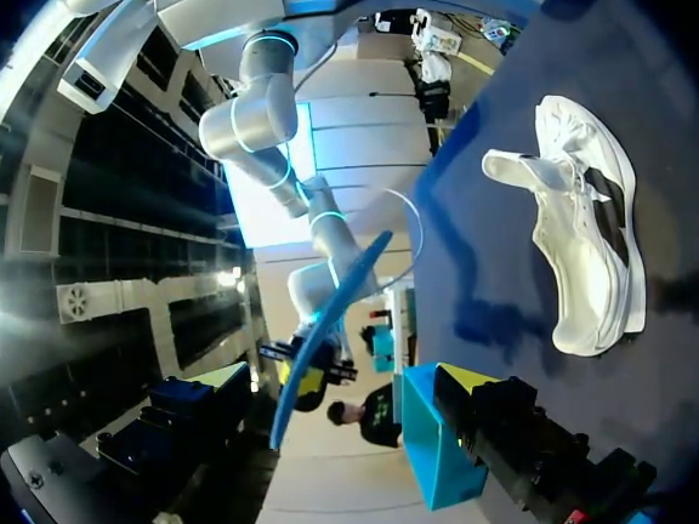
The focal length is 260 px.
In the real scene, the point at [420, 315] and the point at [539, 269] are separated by 71.7 cm, point to point.
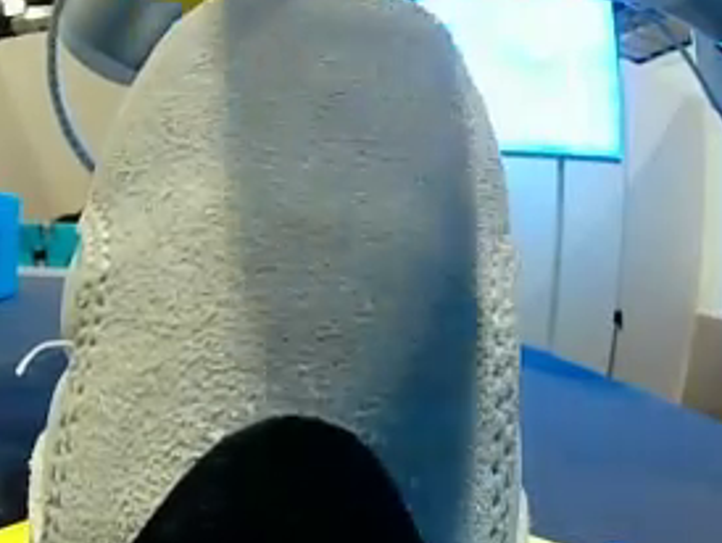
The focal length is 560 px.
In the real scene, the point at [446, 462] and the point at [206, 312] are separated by 3.9 cm, point to point.
